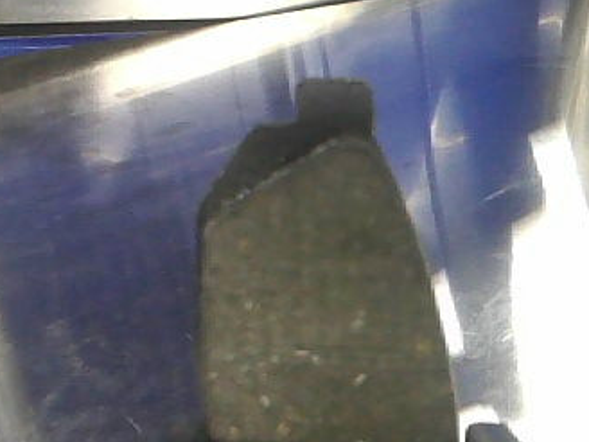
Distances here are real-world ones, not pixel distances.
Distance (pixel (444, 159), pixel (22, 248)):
250 millimetres
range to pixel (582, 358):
416 millimetres
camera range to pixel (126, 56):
631 millimetres
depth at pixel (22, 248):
472 millimetres
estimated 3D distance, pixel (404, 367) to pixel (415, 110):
487 millimetres
